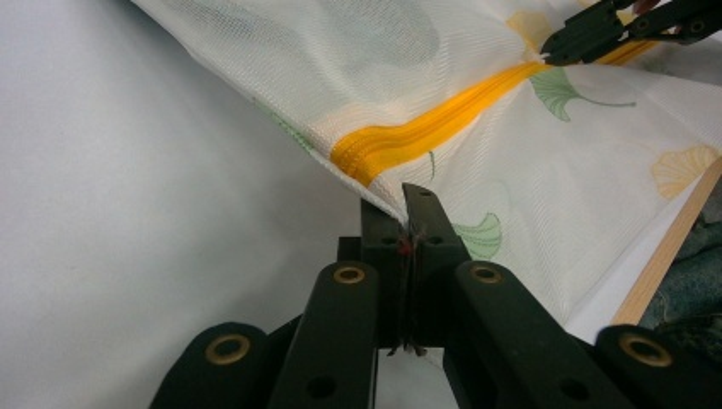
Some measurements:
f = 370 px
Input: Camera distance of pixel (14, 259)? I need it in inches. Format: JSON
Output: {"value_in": 4.3}
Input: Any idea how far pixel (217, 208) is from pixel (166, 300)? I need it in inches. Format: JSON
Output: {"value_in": 1.4}
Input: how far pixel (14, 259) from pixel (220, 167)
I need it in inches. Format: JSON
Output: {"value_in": 2.6}
